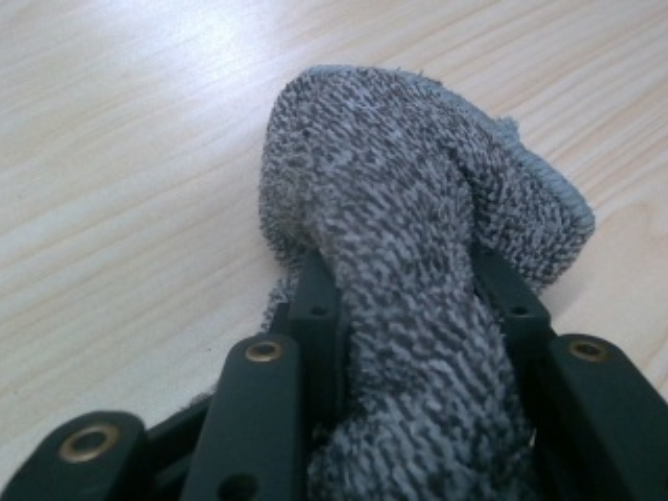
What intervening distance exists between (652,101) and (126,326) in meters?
0.211

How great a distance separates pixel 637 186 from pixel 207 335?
15.3cm

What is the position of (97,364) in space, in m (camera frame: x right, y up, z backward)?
(-0.064, -0.031, -0.126)

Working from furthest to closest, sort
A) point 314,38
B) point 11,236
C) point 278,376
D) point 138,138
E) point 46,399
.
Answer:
point 314,38
point 138,138
point 11,236
point 46,399
point 278,376

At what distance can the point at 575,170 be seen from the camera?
159mm

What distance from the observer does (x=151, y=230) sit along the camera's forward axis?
0.147 m

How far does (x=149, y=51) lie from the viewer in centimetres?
19.1

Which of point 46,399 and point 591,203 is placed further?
point 591,203

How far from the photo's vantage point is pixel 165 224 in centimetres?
14.9

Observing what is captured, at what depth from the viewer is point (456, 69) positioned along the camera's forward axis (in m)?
0.186

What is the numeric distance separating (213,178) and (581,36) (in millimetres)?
173

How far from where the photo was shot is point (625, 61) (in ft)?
0.619

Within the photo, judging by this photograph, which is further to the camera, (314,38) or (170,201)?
(314,38)

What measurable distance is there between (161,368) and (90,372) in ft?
0.062

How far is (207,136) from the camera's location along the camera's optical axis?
6.60 inches

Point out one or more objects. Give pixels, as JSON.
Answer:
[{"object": "cloth", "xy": [406, 188]}]

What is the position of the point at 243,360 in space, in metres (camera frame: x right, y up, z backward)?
(-0.014, -0.017, -0.071)

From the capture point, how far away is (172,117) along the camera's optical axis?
17.2 cm
